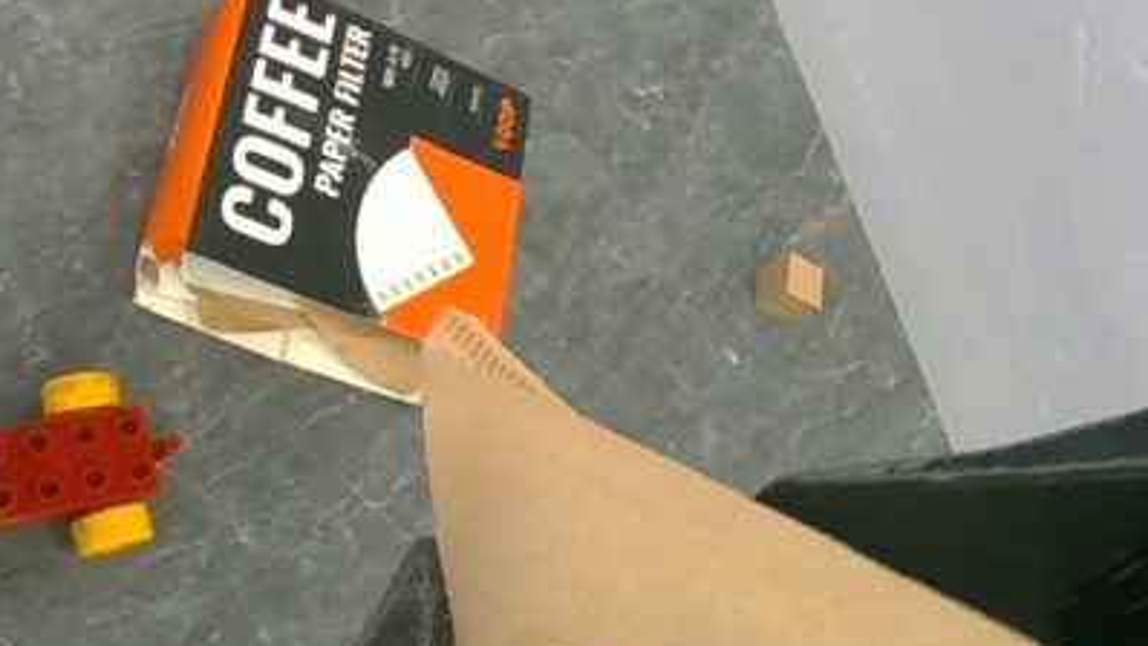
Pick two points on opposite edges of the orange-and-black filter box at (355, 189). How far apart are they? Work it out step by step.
Physical span ≈ 14.0 cm
Edge pixels: (174, 133), (512, 239)
Span in the image = √((512 − 174)² + (239 − 133)²) = 354 px
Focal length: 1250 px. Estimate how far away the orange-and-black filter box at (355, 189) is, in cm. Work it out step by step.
Depth = focal length × physical span ÷ span in the image = 1250 × 14.0 ÷ 354 = 49.4 cm
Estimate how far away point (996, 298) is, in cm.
73.2
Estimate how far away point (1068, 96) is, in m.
0.67
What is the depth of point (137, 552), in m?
0.46
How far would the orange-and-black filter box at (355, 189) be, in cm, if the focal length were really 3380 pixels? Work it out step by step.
Depth = focal length × physical span ÷ span in the image = 3380 × 14.0 ÷ 354 = 133.7 cm
